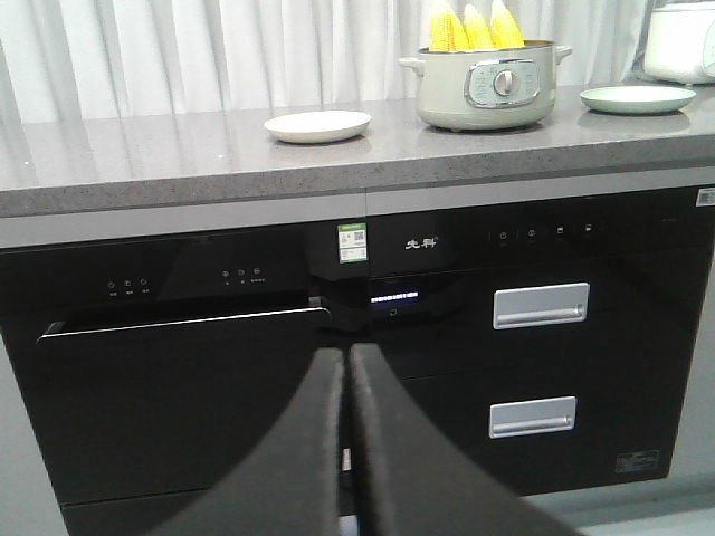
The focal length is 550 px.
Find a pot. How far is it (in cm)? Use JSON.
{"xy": [475, 89], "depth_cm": 90.0}
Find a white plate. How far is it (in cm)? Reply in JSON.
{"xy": [623, 99], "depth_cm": 99.6}
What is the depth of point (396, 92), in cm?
141.8
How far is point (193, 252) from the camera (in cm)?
86.1
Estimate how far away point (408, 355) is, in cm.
97.2
